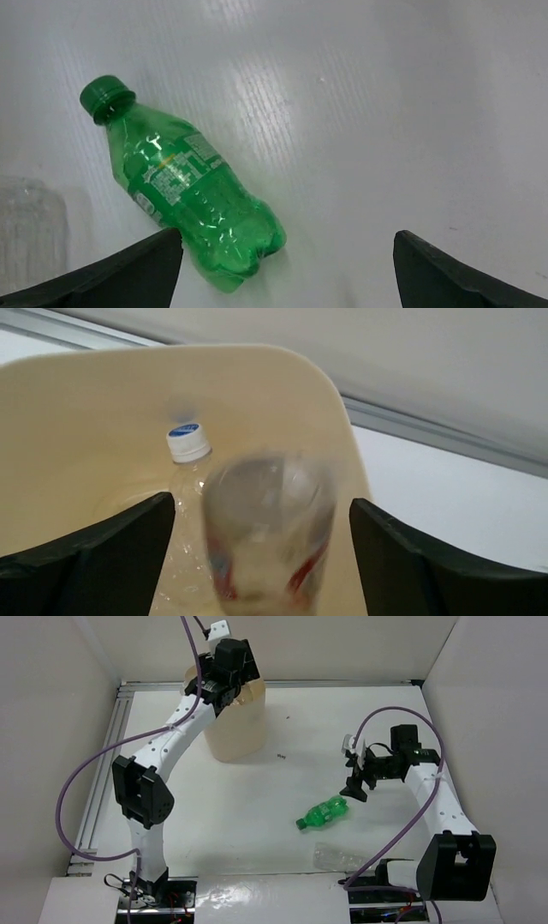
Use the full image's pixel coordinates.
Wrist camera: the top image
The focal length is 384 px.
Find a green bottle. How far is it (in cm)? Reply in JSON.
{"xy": [186, 195], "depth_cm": 22.6}
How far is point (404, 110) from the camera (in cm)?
29.8
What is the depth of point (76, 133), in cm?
27.7
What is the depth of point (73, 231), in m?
0.273
